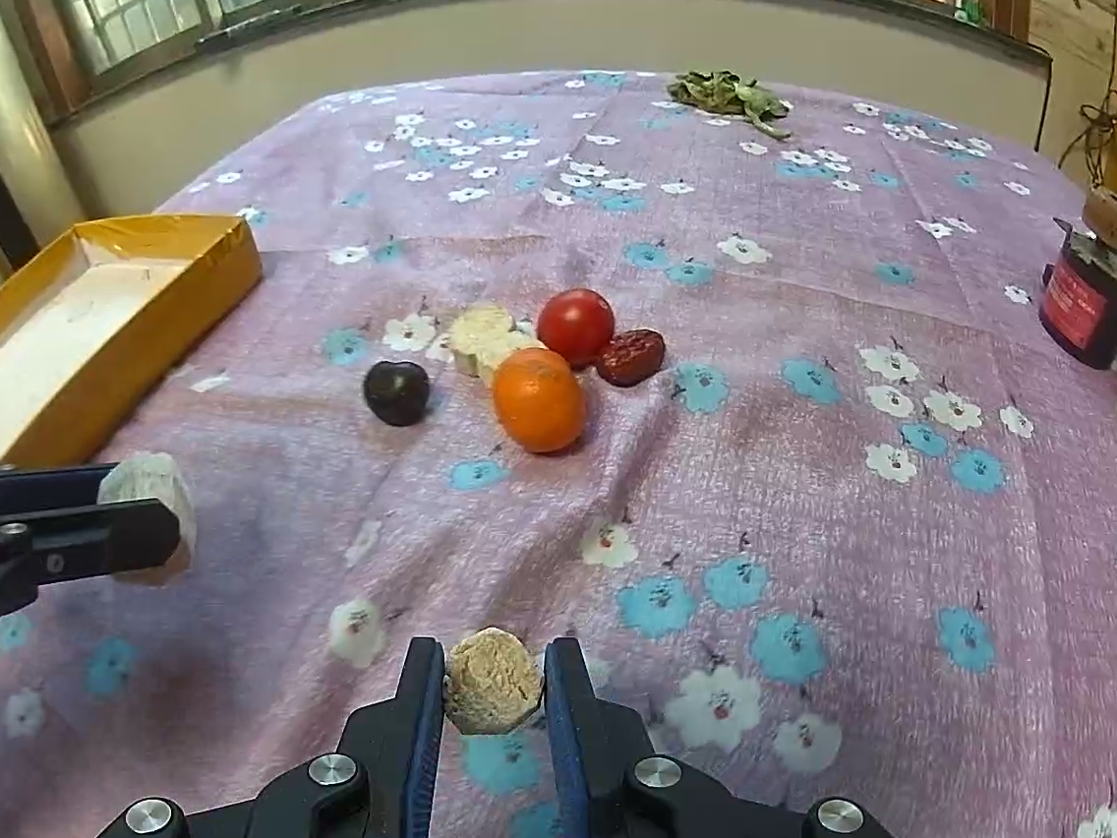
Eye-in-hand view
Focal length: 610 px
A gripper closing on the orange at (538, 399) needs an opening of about 0.029 m.
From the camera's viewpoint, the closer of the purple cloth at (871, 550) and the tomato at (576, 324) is the purple cloth.
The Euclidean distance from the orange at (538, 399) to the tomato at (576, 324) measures 0.046 m.
